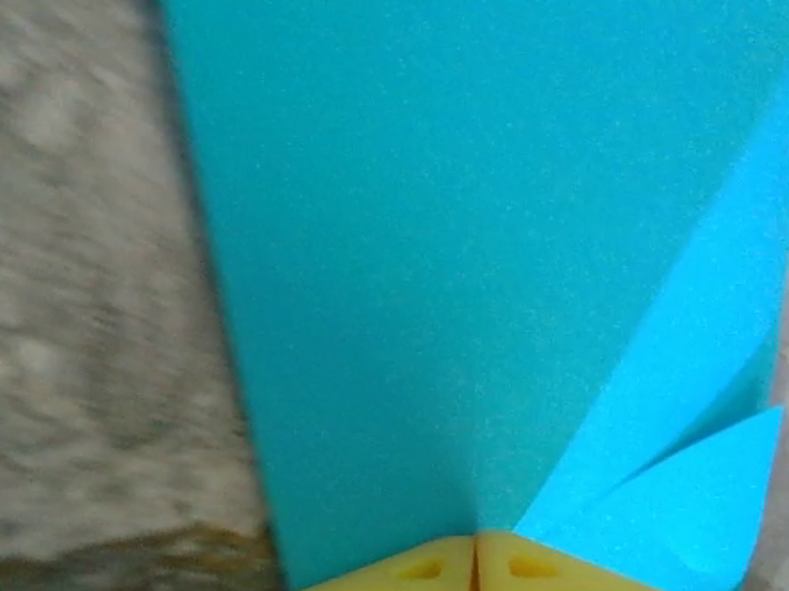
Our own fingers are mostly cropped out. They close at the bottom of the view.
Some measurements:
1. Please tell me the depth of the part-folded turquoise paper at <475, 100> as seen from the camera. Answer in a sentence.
The distance between the lens and the part-folded turquoise paper at <475, 100> is 2.9 inches.
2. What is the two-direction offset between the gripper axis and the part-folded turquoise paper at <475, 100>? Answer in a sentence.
The sideways and vertical offset from the gripper's axis to the part-folded turquoise paper at <475, 100> is 0.0 inches to the right and 2.3 inches up.
